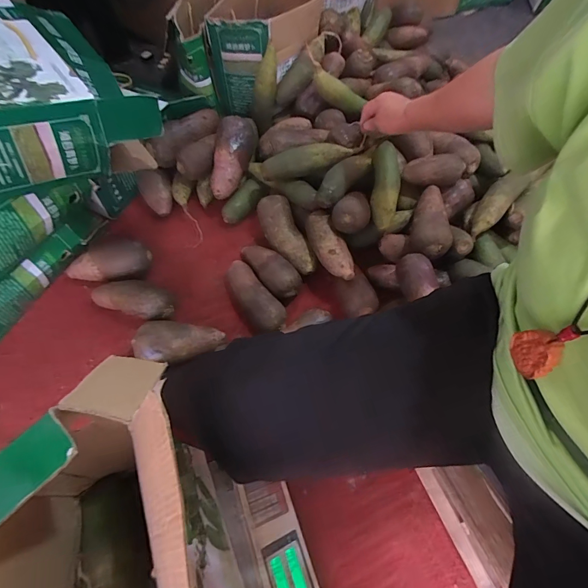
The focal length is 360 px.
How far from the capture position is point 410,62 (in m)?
1.023

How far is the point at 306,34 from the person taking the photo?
2.923 ft

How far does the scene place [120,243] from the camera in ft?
2.504

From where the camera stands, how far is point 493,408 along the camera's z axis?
32.4 centimetres

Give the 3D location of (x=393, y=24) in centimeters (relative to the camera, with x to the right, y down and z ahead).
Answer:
(32.1, -86.3, 116.3)

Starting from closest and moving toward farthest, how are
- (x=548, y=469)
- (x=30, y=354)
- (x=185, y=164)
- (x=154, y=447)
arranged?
1. (x=154, y=447)
2. (x=548, y=469)
3. (x=30, y=354)
4. (x=185, y=164)

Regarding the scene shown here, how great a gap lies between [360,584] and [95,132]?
2.579 ft

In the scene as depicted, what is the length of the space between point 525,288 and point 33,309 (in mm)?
827

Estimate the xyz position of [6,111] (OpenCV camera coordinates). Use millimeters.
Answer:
(-364, -232, 469)

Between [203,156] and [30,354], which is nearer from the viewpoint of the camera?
[30,354]

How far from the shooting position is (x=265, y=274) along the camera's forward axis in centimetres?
74.1

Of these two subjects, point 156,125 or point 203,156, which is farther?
point 203,156

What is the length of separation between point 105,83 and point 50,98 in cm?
14.6

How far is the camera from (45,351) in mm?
698

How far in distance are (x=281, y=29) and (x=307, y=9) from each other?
0.333 feet

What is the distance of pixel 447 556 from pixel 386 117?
0.720m

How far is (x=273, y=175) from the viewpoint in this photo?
2.513 ft

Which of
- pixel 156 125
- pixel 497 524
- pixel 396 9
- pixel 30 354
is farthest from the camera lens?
pixel 396 9

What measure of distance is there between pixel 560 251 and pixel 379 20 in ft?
3.922

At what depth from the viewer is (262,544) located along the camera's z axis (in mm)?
509

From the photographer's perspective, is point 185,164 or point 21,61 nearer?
point 21,61

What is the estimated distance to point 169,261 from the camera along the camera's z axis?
0.797 metres

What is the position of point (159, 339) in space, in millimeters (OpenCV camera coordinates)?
(-239, 81, 652)
